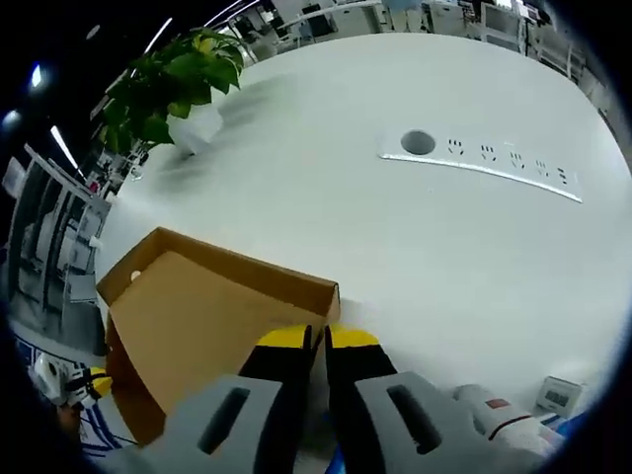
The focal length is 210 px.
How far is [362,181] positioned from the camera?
0.684ft

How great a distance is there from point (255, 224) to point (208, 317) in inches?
4.68

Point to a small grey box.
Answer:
[556,393]

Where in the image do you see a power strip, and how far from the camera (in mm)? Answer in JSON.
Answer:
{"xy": [475, 164], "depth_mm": 166}

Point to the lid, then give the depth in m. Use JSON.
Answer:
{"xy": [232, 296], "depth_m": 0.186}

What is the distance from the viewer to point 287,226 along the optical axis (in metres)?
0.220

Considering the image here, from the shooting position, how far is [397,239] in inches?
6.76

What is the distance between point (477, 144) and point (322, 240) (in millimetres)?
213

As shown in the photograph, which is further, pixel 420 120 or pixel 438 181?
pixel 420 120

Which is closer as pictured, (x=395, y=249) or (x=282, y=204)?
(x=395, y=249)

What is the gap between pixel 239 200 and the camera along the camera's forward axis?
0.883 ft

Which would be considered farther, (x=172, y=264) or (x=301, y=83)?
(x=301, y=83)

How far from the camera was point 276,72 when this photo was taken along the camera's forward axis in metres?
0.471

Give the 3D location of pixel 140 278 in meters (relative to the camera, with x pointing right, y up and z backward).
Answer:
(-0.276, -0.072, -0.233)

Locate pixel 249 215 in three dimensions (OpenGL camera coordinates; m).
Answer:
(-0.084, 0.022, -0.250)

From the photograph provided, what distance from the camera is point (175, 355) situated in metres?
0.146

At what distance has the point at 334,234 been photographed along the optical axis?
0.196m

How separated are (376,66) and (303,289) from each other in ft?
1.408

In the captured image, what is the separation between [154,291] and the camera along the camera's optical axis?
214 millimetres

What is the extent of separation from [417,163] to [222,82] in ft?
1.304
